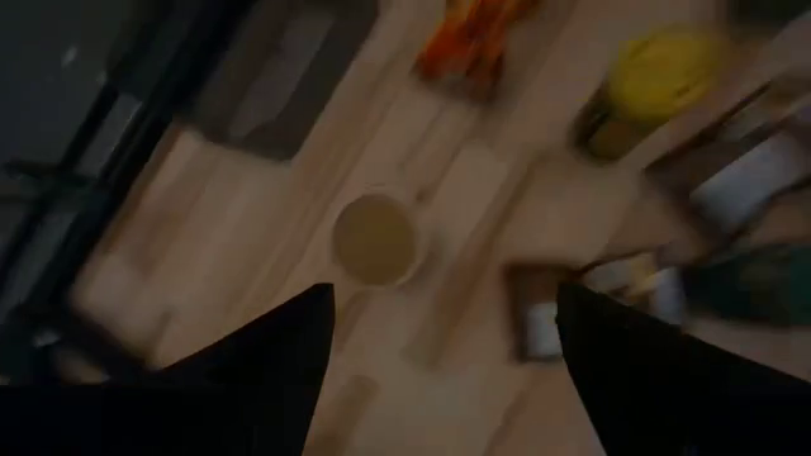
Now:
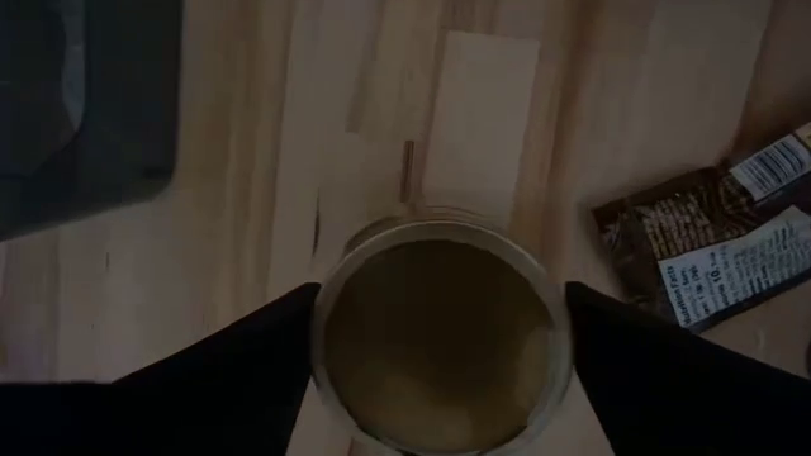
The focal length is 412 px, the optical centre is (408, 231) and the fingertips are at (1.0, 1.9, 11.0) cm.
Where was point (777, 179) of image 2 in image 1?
[605, 285]
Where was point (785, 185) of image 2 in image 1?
[608, 290]
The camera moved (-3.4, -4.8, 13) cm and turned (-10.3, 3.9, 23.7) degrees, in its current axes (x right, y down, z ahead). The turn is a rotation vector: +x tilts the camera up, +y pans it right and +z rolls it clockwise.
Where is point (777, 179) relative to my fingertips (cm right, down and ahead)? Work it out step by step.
Same point in image 1: (605, 285)
Lens distortion: small
Corrected for the turn = (605, 285) rotated by (10.3, -3.9, -23.7) degrees = (564, 136)
Parallax in x = 564 - 777 = -213 px
Pixels from centre = 564 - 408 = 156 px
Depth = (focal length * move right - pixels from centre * move ahead) / parallax = (412 * (-3.4) - 156 * 13) / (-213) = (-1400.8 - 2028) / (-213) = -3428.8 / (-213) = 16.1 cm
Right of the camera ≈ 14.6 cm
Down from the camera ≈ -2.1 cm
From the fingertips = (right, down, depth) - fingertips = (14.6, -2.1, 16.1) - (1.0, 1.9, 11.0) = (13.6, -4.0, 5.1) cm
If I closed now, would that point be between the fingertips? no
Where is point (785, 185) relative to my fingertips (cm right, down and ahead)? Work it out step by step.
Same point in image 1: (608, 290)
Lens distortion: small
Corrected for the turn = (608, 290) rotated by (10.3, -3.9, -23.7) degrees = (568, 139)
Parallax in x = 568 - 785 = -217 px
Pixels from centre = 568 - 408 = 160 px
Depth = (focal length * move right - pixels from centre * move ahead) / parallax = (412 * (-3.4) - 160 * 13) / (-217) = (-1400.8 - 2080) / (-217) = -3480.8 / (-217) = 16.0 cm
Right of the camera ≈ 14.8 cm
Down from the camera ≈ -1.8 cm
From the fingertips = (right, down, depth) - fingertips = (14.8, -1.8, 16.0) - (1.0, 1.9, 11.0) = (13.8, -3.7, 5.0) cm
If I closed now, would that point be between the fingertips? no
